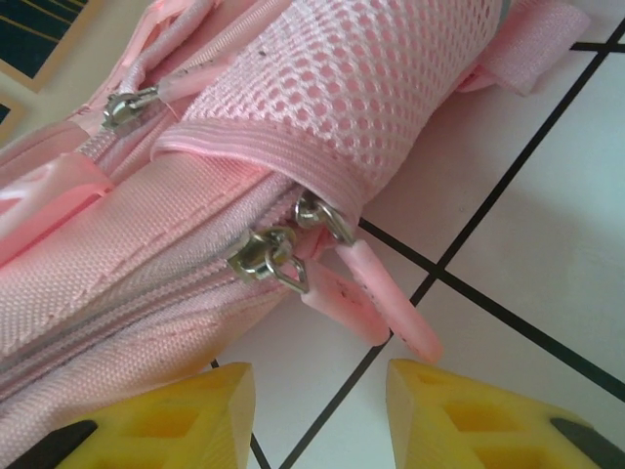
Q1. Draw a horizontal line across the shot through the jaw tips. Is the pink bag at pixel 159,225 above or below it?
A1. above

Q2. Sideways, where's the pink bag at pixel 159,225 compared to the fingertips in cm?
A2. 4.0 centimetres to the left

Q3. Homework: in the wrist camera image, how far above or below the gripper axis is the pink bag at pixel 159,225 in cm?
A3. 3.3 centimetres up

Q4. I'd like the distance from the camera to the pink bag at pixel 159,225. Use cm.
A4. ~9.5 centimetres

